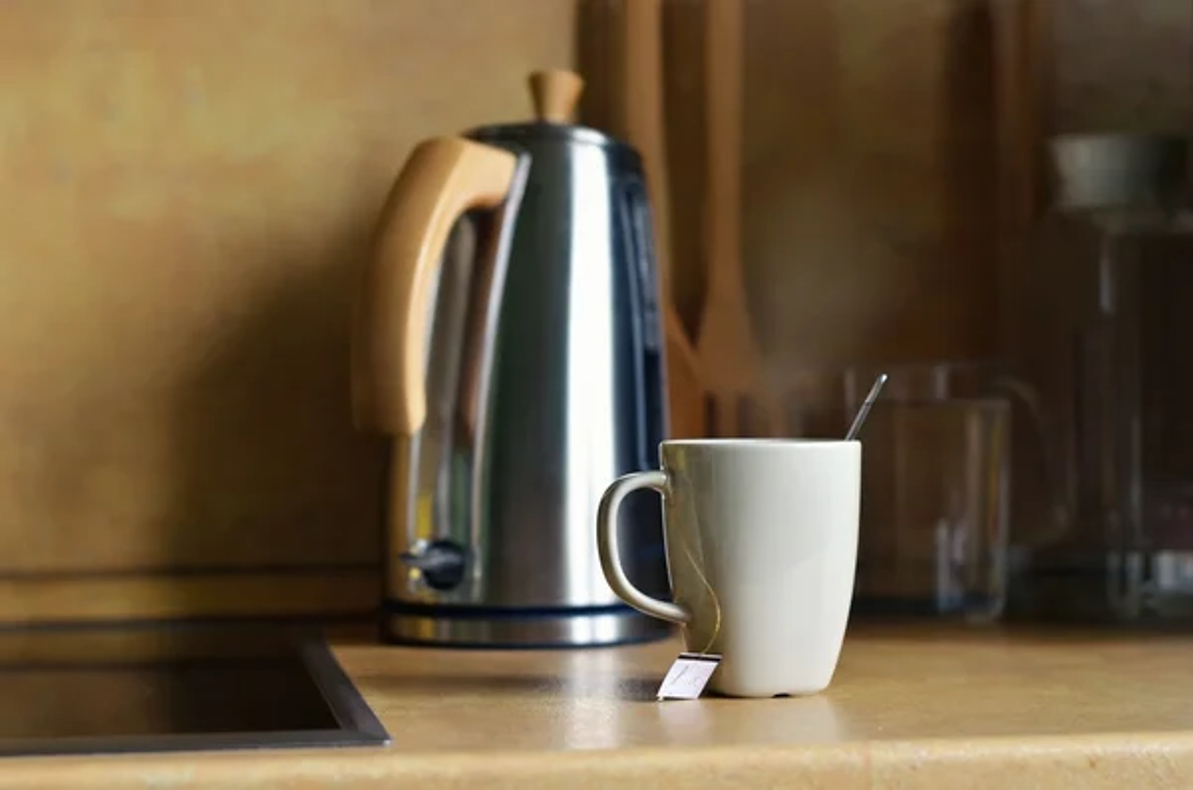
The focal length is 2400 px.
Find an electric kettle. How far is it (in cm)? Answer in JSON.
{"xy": [511, 383], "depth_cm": 112.9}
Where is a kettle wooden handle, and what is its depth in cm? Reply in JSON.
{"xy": [412, 277], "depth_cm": 107.0}
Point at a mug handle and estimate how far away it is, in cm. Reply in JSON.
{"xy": [615, 550], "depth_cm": 99.4}
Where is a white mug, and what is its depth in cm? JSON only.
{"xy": [752, 556], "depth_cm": 97.4}
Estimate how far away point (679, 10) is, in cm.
130.2
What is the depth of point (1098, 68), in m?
1.322
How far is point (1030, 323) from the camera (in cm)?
130.4
